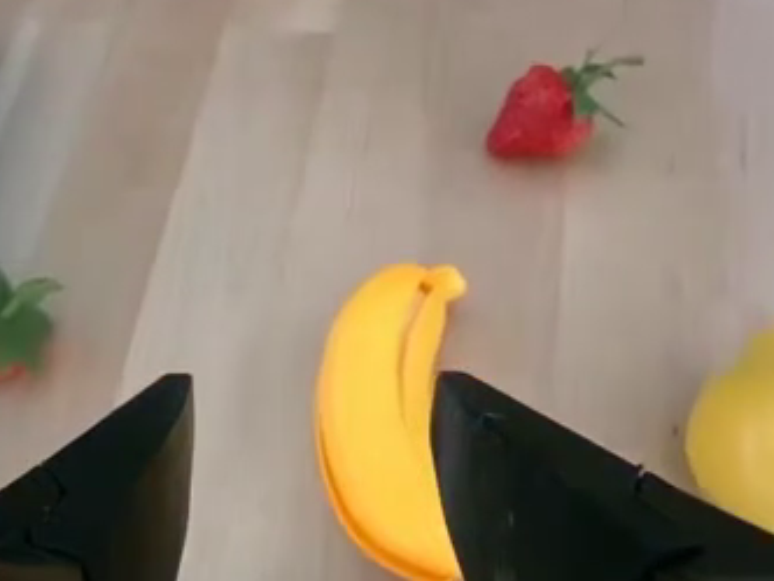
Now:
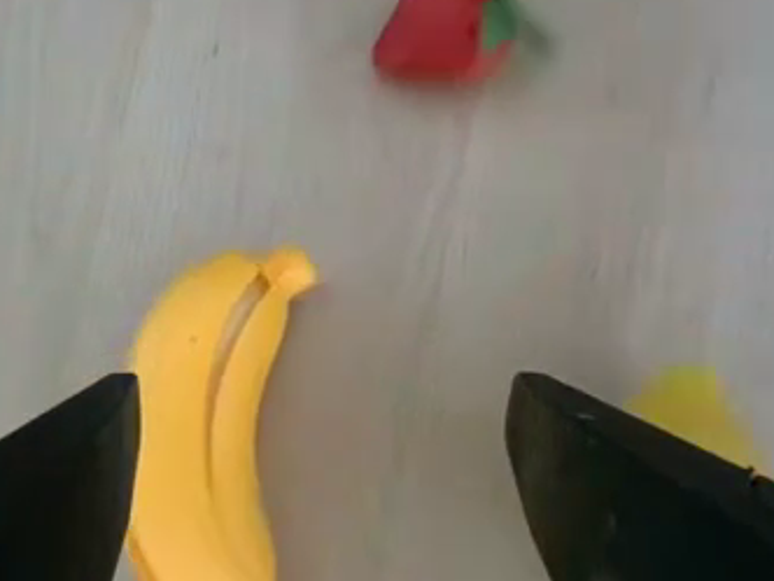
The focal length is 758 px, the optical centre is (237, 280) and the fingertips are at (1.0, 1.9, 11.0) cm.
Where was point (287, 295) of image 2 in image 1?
[445, 297]
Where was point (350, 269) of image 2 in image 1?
[488, 293]
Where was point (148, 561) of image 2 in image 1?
[347, 506]
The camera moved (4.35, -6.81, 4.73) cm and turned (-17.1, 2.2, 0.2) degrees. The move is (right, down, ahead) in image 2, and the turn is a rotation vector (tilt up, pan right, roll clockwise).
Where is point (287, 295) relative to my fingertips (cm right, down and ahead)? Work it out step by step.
Same point in image 1: (445, 297)
Lens distortion: small
With the camera's turn undone = (445, 297) rotated by (17.1, -2.2, -0.2) degrees = (421, 66)
Disparity in y = 66 - 295 = -229 px
Pixels from centre = 66 - 280 = -214 px
Depth = (focal length × move down - pixels from centre × move ahead) / disparity = (758 × (-6.81) - (-214) × 4.73) / (-229) = (-5161.98 - (-1012.22)) / (-229) = -4149.76 / (-229) = 18.1 cm
Right of the camera = (x - centre x) × depth / focal length = (287 - 237) × 18.1 / 758 = 1.2 cm
Down from the camera = (y - centre y) × depth / focal length = (295 - 280) × 18.1 / 758 = 0.4 cm
From the fingertips = (right, down, depth) - fingertips = (1.2, 0.4, 18.1) - (1.0, 1.9, 11.0) = (0.2, -1.5, 7.1) cm
Between the fingers? no
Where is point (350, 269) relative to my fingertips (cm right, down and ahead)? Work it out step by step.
Same point in image 1: (488, 293)
Lens distortion: small
With the camera's turn undone = (488, 293) rotated by (17.1, -2.2, -0.2) degrees = (465, 61)
Disparity in y = 61 - 269 = -208 px
Pixels from centre = 61 - 280 = -219 px
Depth = (focal length × move down - pixels from centre × move ahead) / disparity = (758 × (-6.81) - (-219) × 4.73) / (-208) = (-5161.98 - (-1035.87)) / (-208) = -4126.11 / (-208) = 19.8 cm
Right of the camera = (x - centre x) × depth / focal length = (350 - 237) × 19.8 / 758 = 3.0 cm
Down from the camera = (y - centre y) × depth / focal length = (269 - 280) × 19.8 / 758 = -0.3 cm
From the fingertips = (right, down, depth) - fingertips = (3.0, -0.3, 19.8) - (1.0, 1.9, 11.0) = (2.0, -2.2, 8.8) cm
Between the fingers? no
